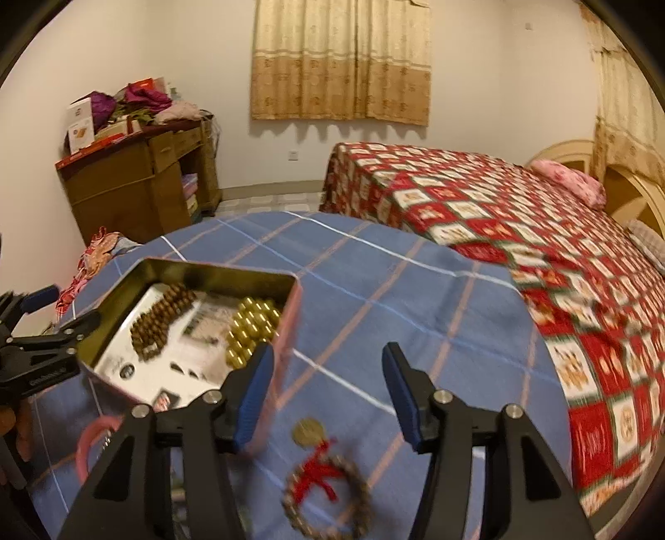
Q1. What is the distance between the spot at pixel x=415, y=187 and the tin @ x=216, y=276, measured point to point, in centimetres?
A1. 53.3 cm

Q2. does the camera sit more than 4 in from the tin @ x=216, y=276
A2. yes

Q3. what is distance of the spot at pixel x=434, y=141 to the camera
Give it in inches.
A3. 78.9 in

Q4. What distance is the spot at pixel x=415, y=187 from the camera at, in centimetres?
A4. 58.2 cm

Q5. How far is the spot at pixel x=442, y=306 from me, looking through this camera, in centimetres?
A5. 24.7 cm

